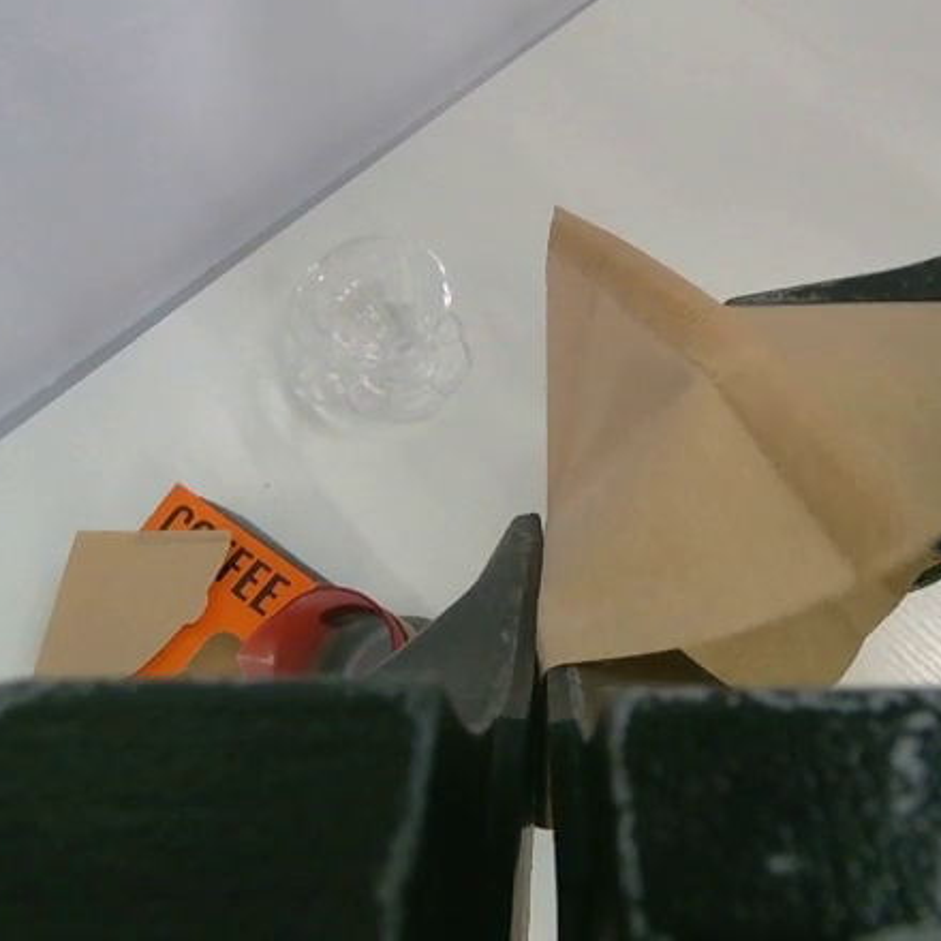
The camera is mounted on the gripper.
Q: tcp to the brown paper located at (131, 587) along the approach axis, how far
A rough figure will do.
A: Roughly 0.16 m.
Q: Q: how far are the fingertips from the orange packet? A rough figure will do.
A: I estimate 0.38 m.
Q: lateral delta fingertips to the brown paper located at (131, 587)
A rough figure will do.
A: Estimate: 0.25 m to the left.
